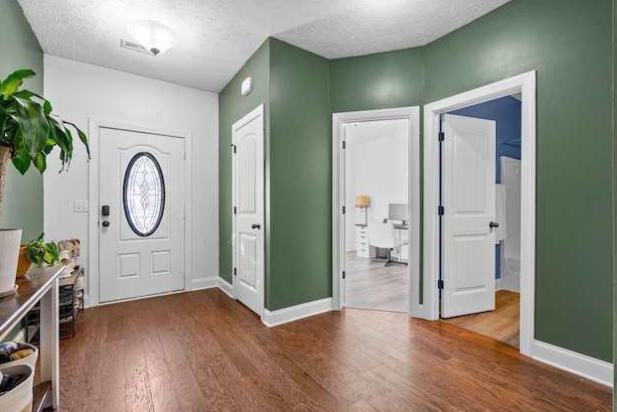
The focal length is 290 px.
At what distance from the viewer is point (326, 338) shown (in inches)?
96.7

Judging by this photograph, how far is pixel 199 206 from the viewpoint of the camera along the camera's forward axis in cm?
389

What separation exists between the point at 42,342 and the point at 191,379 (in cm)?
85

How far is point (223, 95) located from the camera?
3876 millimetres

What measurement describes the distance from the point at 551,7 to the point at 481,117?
1.62 meters

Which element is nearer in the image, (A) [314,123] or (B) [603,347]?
(B) [603,347]

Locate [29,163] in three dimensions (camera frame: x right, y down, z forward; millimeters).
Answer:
(-1400, -214, 1444)

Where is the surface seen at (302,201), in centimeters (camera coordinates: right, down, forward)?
(-6, -5, 294)

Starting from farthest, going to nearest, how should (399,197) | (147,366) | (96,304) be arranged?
(399,197) > (96,304) > (147,366)

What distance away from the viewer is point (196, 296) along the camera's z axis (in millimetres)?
3587

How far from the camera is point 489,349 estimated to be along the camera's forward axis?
2263 millimetres

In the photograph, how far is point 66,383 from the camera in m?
1.81

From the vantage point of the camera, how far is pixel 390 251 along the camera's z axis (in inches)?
230

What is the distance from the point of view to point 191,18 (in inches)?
95.4

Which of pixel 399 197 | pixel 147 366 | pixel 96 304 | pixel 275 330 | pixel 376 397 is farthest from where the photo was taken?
pixel 399 197

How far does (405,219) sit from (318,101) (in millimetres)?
3518

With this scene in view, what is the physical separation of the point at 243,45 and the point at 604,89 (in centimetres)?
283

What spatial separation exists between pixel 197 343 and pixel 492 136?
349 cm

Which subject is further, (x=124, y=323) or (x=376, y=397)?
(x=124, y=323)

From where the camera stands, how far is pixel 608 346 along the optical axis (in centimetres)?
179

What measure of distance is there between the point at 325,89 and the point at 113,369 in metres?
3.03

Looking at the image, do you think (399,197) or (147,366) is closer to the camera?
(147,366)

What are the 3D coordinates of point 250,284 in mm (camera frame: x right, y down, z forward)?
(-619, 843, 3106)
